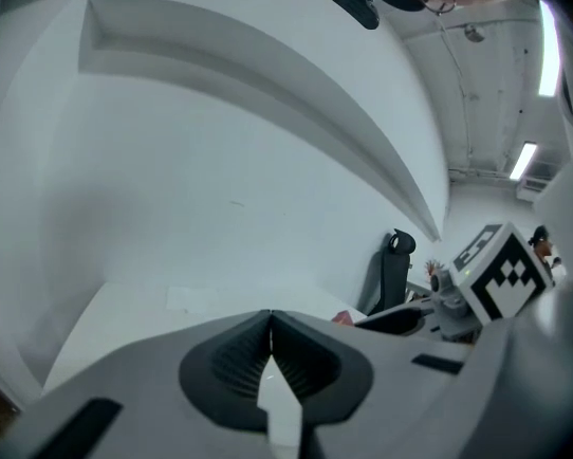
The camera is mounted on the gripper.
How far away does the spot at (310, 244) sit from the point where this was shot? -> About 25.4 inches from the camera.
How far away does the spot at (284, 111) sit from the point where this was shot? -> About 18.6 inches from the camera.
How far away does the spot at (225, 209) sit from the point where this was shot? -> About 16.9 inches from the camera.
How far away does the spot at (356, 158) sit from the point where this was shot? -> About 28.5 inches from the camera.
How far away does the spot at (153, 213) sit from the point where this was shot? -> About 12.7 inches from the camera.
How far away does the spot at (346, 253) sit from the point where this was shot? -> About 31.9 inches from the camera.
